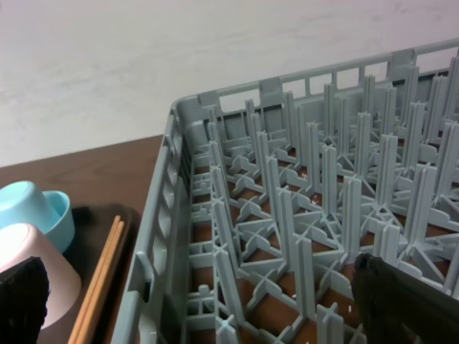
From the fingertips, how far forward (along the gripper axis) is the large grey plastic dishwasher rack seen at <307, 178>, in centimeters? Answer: 27.0
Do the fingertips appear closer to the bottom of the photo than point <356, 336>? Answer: no
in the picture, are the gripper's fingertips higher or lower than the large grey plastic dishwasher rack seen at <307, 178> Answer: lower
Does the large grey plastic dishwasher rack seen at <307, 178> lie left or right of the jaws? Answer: right
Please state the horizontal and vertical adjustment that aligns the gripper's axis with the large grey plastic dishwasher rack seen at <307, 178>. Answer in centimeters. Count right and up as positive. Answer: (13.8, -9.4)
